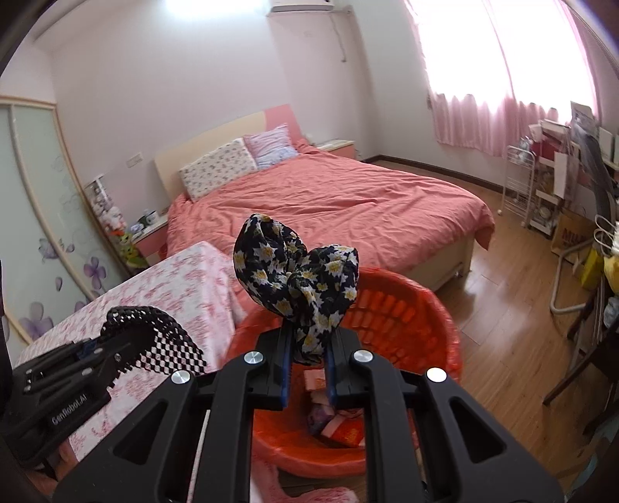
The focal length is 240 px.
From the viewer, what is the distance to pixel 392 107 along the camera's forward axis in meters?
2.306

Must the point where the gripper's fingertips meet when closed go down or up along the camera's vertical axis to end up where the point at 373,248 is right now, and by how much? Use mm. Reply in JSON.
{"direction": "up", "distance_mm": 52}

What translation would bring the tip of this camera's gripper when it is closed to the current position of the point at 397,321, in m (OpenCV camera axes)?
(0.131, 0.066, 0.202)

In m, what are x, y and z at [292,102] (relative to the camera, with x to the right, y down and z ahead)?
(-0.177, -1.617, 2.208)

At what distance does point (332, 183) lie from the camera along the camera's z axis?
1.348 meters

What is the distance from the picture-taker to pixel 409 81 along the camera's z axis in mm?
1903

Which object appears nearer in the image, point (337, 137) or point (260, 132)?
point (260, 132)

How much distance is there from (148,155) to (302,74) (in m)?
1.829

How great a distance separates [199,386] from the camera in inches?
2.65

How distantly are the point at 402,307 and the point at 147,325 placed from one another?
29.9 centimetres

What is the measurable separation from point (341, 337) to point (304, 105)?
2742mm

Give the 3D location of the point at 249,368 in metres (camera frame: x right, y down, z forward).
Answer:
(-0.019, 0.038, 0.070)

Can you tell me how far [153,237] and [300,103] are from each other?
201.7cm

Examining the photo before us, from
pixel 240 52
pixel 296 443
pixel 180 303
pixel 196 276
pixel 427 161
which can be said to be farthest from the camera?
pixel 427 161

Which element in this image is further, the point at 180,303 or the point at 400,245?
the point at 400,245

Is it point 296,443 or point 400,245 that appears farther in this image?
point 400,245

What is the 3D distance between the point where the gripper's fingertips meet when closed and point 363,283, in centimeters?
22.1

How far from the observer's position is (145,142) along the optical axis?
171.0 centimetres

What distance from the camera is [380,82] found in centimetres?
222.7

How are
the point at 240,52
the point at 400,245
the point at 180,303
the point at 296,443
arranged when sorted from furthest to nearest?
the point at 240,52
the point at 400,245
the point at 180,303
the point at 296,443

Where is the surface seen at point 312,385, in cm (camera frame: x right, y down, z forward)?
(0.6, 23.8, 38.1)

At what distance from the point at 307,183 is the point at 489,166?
1742mm

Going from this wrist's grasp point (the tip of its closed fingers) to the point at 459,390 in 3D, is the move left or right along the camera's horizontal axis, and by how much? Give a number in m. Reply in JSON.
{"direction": "right", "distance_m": 0.046}

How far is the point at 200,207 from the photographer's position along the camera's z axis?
5.496 ft

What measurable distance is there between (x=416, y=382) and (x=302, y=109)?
274.9 centimetres

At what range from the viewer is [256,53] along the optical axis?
1776 millimetres

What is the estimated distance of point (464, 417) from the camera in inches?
1.83
